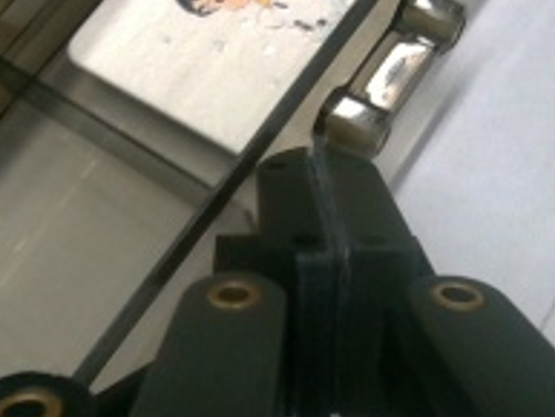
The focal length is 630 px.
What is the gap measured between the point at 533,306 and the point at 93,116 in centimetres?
9.7

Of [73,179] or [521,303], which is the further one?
[73,179]

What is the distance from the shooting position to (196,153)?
13.0cm

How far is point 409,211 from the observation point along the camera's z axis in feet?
0.39

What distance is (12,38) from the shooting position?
0.14m

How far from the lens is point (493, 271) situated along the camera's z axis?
11.1cm

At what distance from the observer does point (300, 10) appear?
0.460 ft

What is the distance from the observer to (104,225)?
0.413ft

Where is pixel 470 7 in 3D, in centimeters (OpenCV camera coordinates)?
(4.0, -4.1, 13.4)

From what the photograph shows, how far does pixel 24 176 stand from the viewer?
0.13 meters

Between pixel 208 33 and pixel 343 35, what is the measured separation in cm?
4.7

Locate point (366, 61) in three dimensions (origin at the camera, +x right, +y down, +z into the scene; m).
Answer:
(0.015, -0.025, 0.109)

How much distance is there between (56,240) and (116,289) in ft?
0.06

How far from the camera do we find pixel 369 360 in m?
0.08

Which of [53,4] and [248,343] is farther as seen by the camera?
[53,4]

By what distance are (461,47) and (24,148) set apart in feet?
0.31

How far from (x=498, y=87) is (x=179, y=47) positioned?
0.07 metres

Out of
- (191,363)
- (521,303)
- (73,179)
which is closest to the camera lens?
(191,363)

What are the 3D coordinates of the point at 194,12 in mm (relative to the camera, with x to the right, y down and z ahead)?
(-19, -43, 143)

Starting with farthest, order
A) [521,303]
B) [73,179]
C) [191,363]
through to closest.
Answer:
[73,179] > [521,303] > [191,363]

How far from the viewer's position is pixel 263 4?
0.468 ft

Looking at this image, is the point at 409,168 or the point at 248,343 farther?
the point at 409,168

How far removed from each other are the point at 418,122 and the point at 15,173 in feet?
0.28
